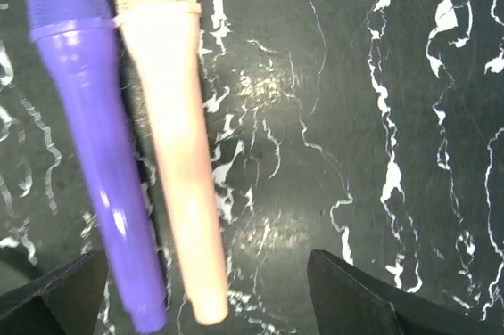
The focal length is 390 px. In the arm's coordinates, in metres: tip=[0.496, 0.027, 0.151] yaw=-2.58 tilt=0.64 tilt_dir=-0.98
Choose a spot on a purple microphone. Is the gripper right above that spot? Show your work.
Purple microphone: pixel (72, 35)
Where the gripper would land: (210, 198)
Gap right in the picture ~ -0.073 m
Gap up in the picture ~ 0.096 m
Picture right, in the arm's axes = (cos(yaw), sin(yaw)) = (cos(-2.58), sin(-2.58)) = (-0.846, -0.533)
Picture up, in the arm's axes = (-sin(yaw), cos(yaw)) = (0.533, -0.846)
Move = gap right * picture right + gap up * picture up = -0.073 * (-0.846, -0.533) + 0.096 * (0.533, -0.846) = (0.113, -0.042) m
Goal = tip + move = (0.496, 0.027) + (0.113, -0.042) = (0.609, -0.015) m
Distance to move = sqrt(0.113**2 + (-0.042)**2) = 0.121 m
Lined up (within 0.02 m)? 0.121 >= 0.02, so no
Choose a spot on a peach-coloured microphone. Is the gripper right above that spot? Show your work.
Peach-coloured microphone: pixel (159, 11)
Where the gripper would land: (210, 198)
Gap right in the picture ~ -0.026 m
Gap up in the picture ~ 0.107 m
Picture right, in the arm's axes = (cos(yaw), sin(yaw)) = (cos(-2.58), sin(-2.58)) = (-0.846, -0.533)
Picture up, in the arm's axes = (-sin(yaw), cos(yaw)) = (0.533, -0.846)
Move = gap right * picture right + gap up * picture up = -0.026 * (-0.846, -0.533) + 0.107 * (0.533, -0.846) = (0.079, -0.077) m
Goal = tip + move = (0.496, 0.027) + (0.079, -0.077) = (0.575, -0.050) m
Distance to move = sqrt(0.079**2 + (-0.077)**2) = 0.110 m
Lined up (within 0.02 m)? 0.110 >= 0.02, so no
